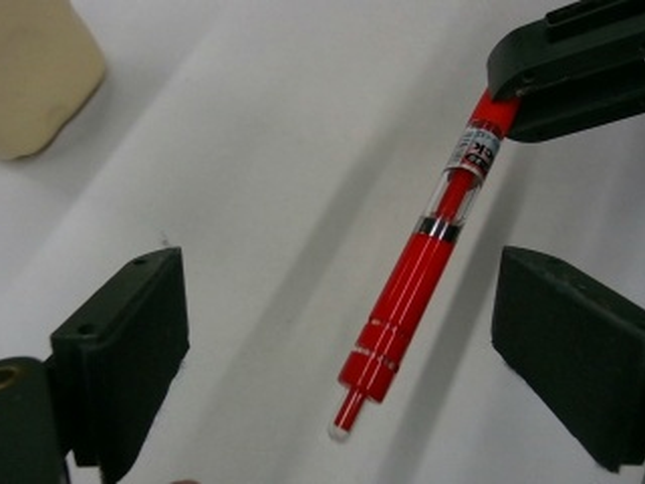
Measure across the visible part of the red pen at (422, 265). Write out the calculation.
Physical size: about 1.1 cm
Edge pixels: (401, 255), (440, 275)
Size in the image = sqrt((440 - 401)^2 + (275 - 255)^2) = 44 px
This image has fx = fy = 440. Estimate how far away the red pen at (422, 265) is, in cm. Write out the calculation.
Distance from the camera = focal length * physical size / size in the image = 440 * 1.1 / 44 = 11.0 cm
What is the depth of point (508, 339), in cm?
9.5
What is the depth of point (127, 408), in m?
0.071
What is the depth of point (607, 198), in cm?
20.0
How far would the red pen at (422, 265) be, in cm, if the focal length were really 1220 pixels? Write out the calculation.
Distance from the camera = focal length * physical size / size in the image = 1220 * 1.1 / 44 = 30.5 cm
